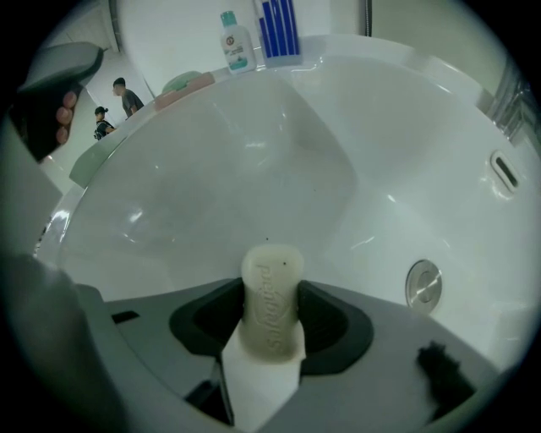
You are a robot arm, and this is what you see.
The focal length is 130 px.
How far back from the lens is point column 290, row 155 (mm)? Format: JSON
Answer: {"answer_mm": 169}
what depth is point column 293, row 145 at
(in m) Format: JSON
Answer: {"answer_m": 0.167}
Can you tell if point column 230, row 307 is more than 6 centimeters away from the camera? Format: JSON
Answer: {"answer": true}
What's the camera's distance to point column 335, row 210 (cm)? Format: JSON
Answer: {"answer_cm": 13.3}
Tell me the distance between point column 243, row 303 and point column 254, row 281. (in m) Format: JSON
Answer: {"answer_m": 0.024}
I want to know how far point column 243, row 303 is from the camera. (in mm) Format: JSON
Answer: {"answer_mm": 91}
